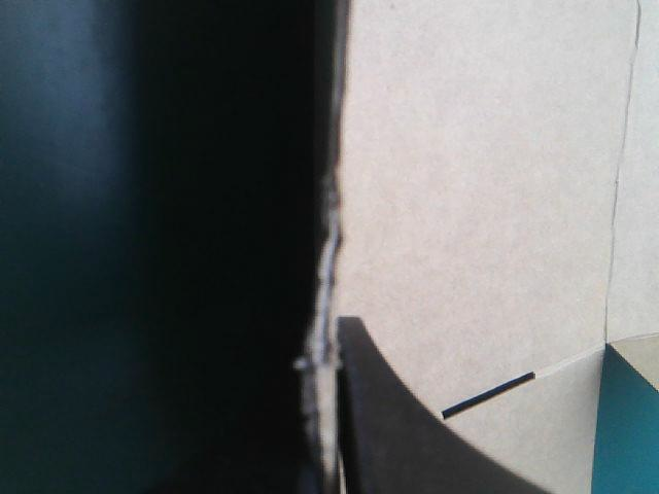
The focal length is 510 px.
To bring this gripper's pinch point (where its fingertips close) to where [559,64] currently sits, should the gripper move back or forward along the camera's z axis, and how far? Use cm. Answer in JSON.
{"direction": "forward", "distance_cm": 9.3}

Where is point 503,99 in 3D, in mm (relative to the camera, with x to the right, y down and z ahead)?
(70, -49, 203)

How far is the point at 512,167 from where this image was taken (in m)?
0.211

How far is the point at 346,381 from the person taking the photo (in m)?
0.088

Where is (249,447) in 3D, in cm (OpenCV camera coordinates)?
(-1.0, 3.0, 6.9)

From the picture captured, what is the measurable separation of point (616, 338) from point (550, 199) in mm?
96

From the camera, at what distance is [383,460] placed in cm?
6.4

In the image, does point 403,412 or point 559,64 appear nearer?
point 403,412

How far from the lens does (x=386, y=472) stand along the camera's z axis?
6.1cm

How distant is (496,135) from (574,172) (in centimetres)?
5.1

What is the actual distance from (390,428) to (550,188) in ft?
0.592

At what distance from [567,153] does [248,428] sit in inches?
7.88

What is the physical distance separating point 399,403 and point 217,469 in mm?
30

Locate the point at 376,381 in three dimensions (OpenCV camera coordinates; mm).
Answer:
(9, 27, 87)

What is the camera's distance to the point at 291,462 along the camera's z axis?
6.4cm

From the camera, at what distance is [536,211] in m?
0.222

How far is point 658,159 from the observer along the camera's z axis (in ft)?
0.836

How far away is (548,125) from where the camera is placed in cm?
21.6

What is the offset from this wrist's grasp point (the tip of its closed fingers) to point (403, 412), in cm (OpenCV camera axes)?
(1.0, -0.3, -4.3)

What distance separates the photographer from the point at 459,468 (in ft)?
0.203

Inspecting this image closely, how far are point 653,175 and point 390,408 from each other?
9.41 inches
